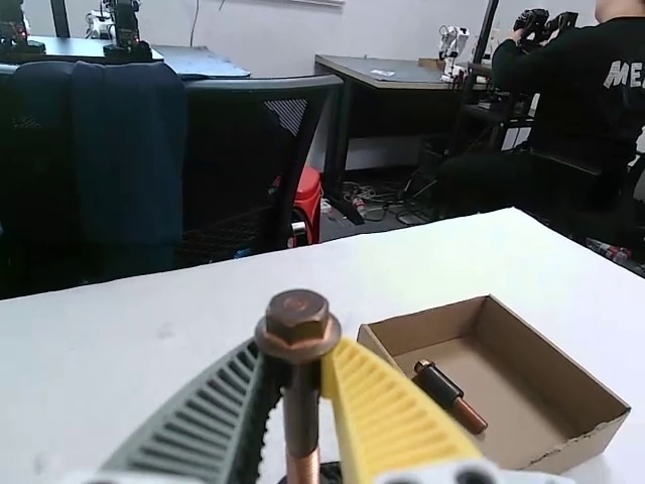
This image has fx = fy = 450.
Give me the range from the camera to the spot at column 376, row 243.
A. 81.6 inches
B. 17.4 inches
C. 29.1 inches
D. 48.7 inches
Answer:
C
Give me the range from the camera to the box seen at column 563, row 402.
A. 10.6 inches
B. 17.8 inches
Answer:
B
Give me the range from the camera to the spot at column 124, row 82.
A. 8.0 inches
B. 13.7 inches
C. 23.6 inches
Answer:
C
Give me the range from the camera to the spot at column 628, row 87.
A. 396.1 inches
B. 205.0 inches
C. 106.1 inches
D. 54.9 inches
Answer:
D
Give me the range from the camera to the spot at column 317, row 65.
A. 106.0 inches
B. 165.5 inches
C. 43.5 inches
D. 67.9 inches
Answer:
A
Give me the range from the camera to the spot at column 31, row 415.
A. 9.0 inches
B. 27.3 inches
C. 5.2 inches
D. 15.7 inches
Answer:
D
